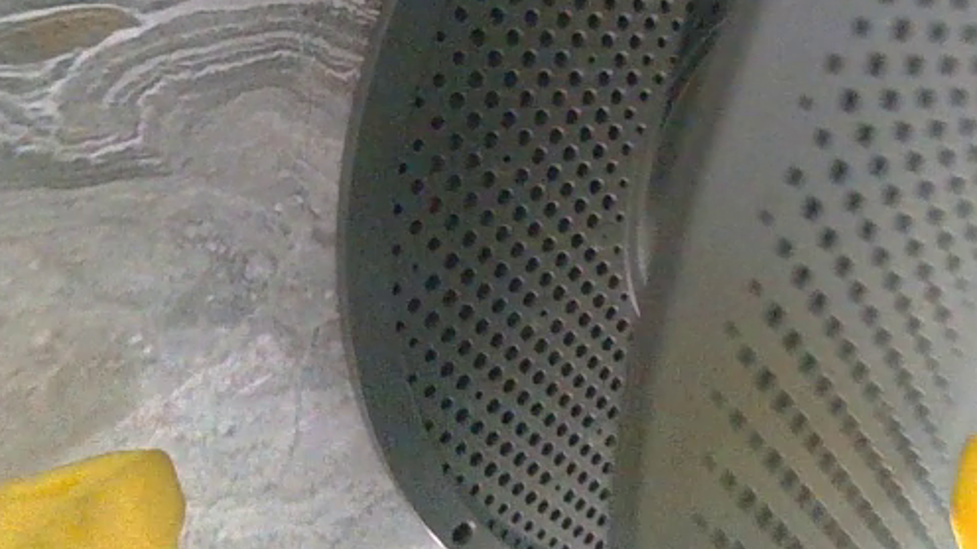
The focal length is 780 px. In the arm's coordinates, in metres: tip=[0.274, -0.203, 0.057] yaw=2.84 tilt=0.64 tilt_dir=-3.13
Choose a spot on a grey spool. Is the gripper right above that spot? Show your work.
Grey spool: at (558, 213)
Spot straight below the gripper: (560, 486)
Offset right in the picture: about 0.029 m
Offset up in the picture: about 0.020 m
Picture right, in the arm's axes = (cos(yaw), sin(yaw)) = (cos(2.84), sin(2.84)) = (-0.955, 0.297)
Picture up, in the arm's axes = (-sin(yaw), cos(yaw)) = (-0.297, -0.955)
Move = offset right * picture right + offset up * picture up = 0.029 * (-0.955, 0.297) + 0.020 * (-0.297, -0.955) = (-0.034, -0.010) m
New position = tip + move = (0.274, -0.203) + (-0.034, -0.010) = (0.240, -0.213) m
Distance to move = sqrt((-0.034)^2 + (-0.010)^2) = 0.035 m
Lined up (within 0.02 m)? 0.035 >= 0.02, so no
